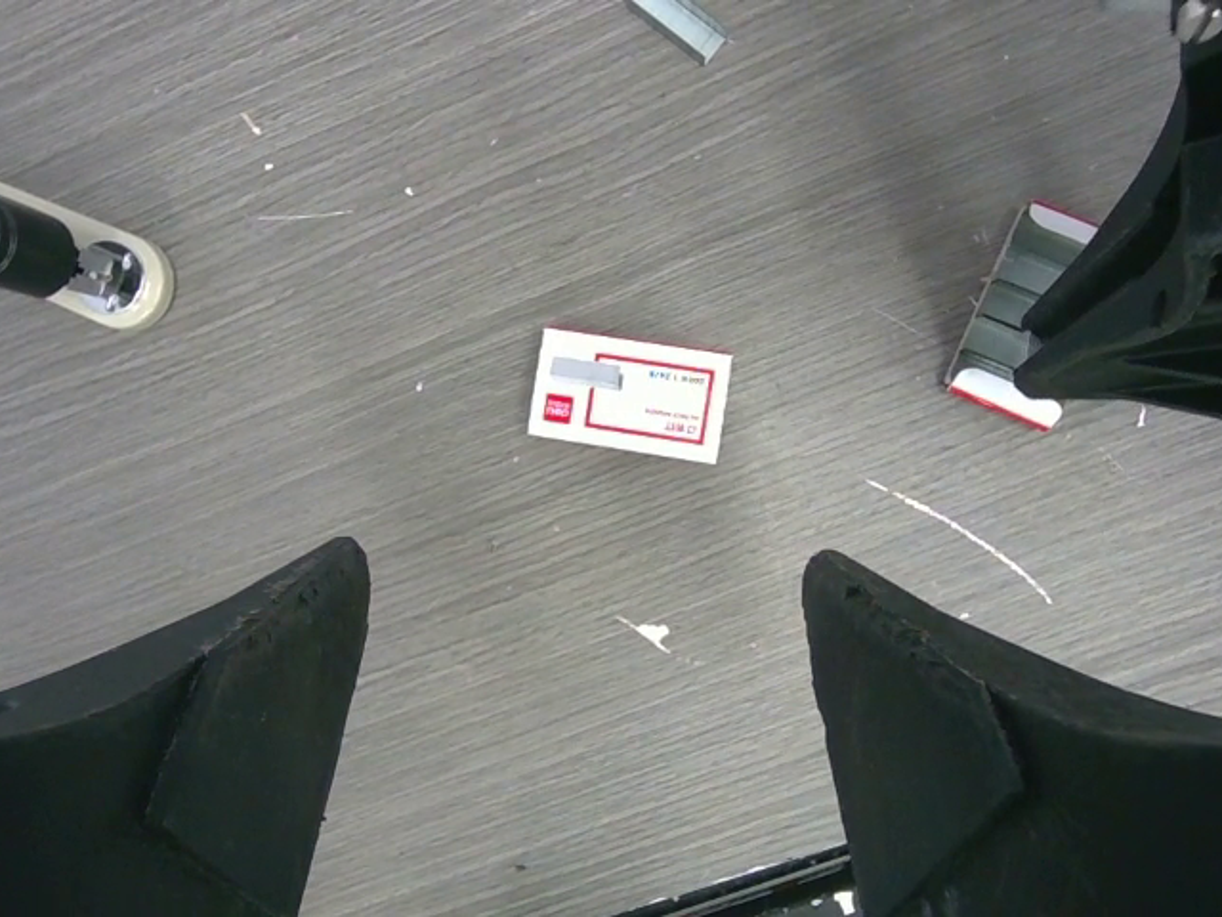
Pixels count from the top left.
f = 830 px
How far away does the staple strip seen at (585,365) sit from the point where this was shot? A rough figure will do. About 29cm.
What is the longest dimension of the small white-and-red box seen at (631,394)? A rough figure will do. Maybe 7cm.
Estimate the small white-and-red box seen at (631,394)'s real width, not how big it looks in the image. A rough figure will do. I'd say 4cm.
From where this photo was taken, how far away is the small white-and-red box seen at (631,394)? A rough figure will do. Somewhere near 29cm.
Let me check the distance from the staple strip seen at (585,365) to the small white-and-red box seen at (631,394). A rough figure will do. Best guess: 2cm.
